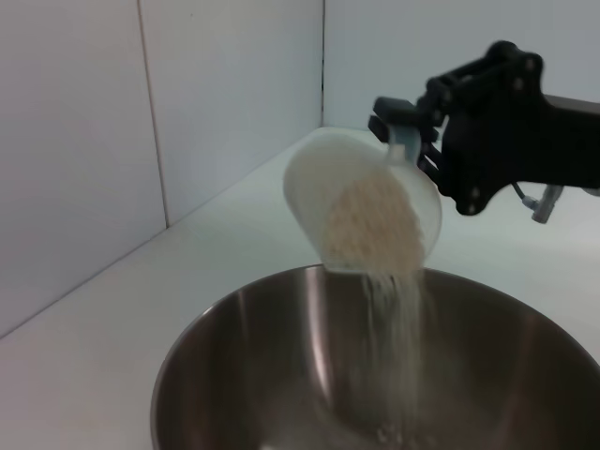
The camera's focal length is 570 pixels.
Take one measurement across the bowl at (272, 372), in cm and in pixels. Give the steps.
Physical size ≈ 22.3 cm
Edges: (166, 358), (592, 358)
Size in the image = 592 − 166 = 426 px
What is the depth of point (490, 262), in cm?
54.6
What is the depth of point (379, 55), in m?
0.839
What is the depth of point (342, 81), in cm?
88.0
